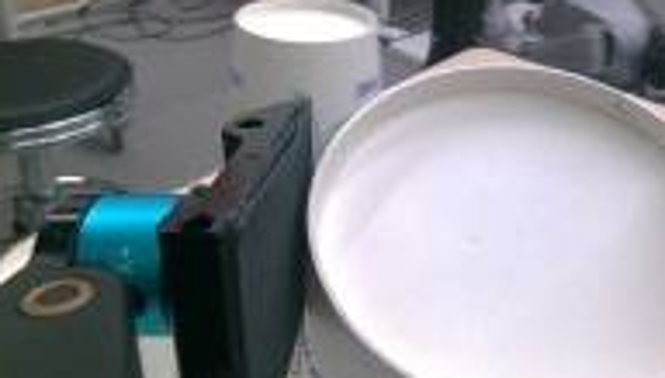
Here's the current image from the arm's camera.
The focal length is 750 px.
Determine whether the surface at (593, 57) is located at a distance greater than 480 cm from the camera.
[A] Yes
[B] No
B
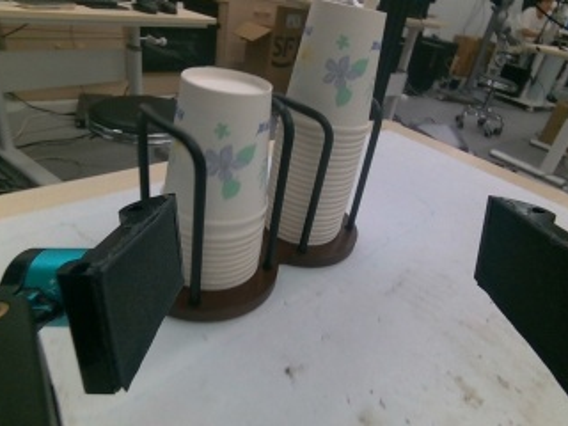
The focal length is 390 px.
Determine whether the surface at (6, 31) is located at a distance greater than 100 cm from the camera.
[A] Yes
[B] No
A
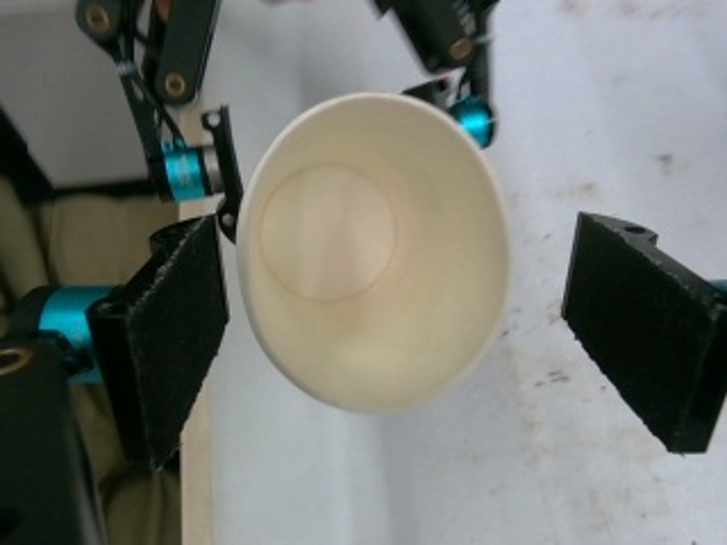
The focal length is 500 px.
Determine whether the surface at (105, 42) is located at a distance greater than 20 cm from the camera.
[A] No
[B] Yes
A
